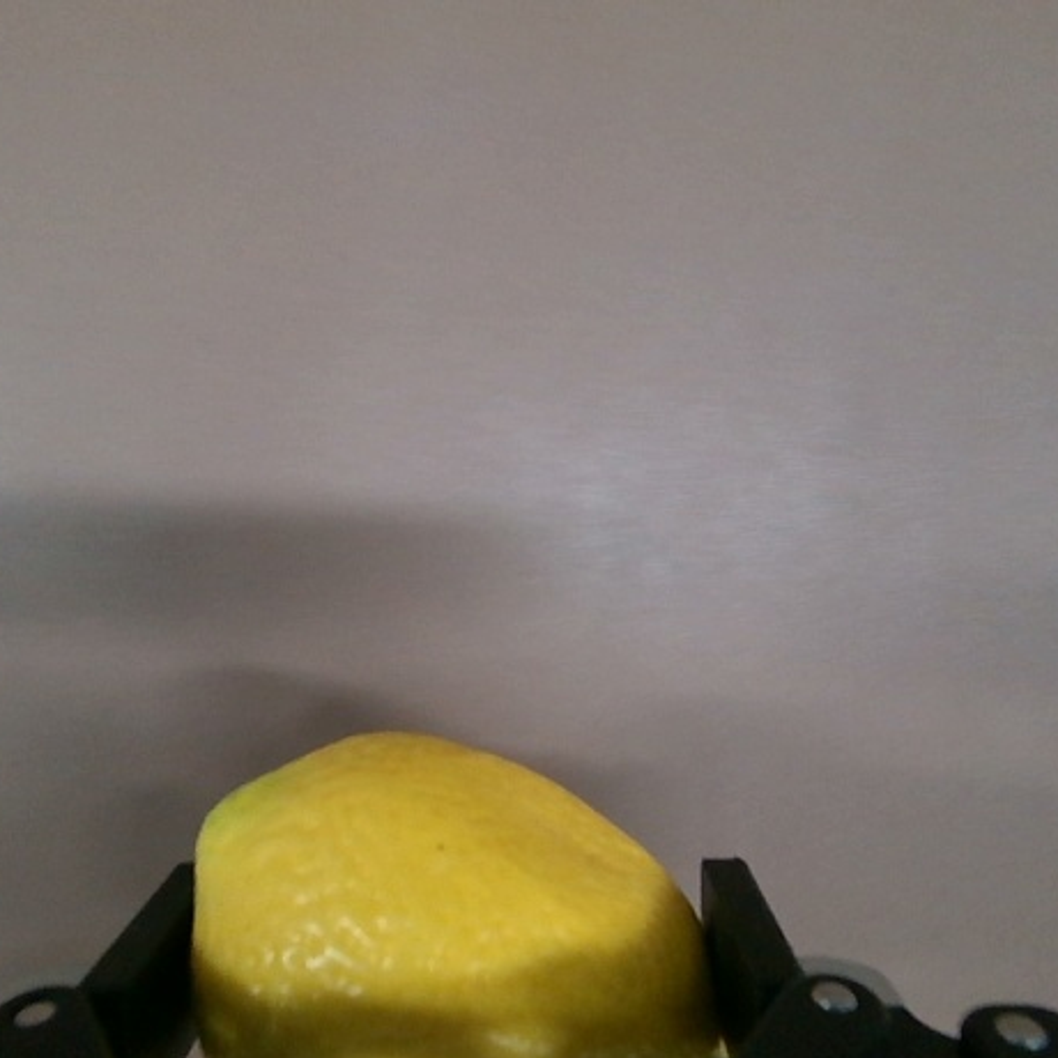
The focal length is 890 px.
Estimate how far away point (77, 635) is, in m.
0.224
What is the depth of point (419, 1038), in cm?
11.3
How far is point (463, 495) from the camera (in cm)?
22.9
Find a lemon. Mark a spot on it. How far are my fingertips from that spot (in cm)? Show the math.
Where the fingertips would meet: at (464, 879), depth ≈ 16.4 cm
Lemon: at (428, 930), depth ≈ 11.8 cm
Ahead = object depth - fingertip depth = 11.8 - 16.4 = -4.6 cm
Right of the fingertips ≈ -0.2 cm
Down from the fingertips ≈ -1.0 cm
Straight-line distance = √(ahead² + right² + down²) = √((-4.6)² + (-0.2)² + (-1.0)²) = 4.7 cm
